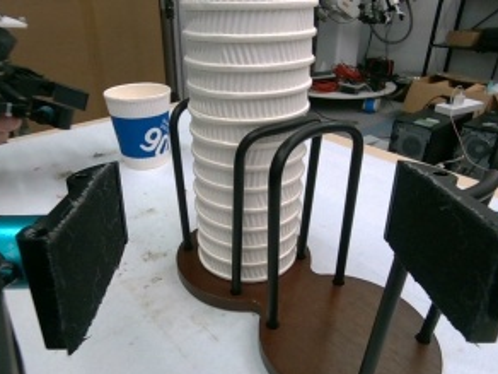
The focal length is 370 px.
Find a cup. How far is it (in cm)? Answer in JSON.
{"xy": [137, 101], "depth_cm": 41.7}
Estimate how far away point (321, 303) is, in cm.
24.9
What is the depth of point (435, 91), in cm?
233.5
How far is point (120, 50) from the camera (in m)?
1.918
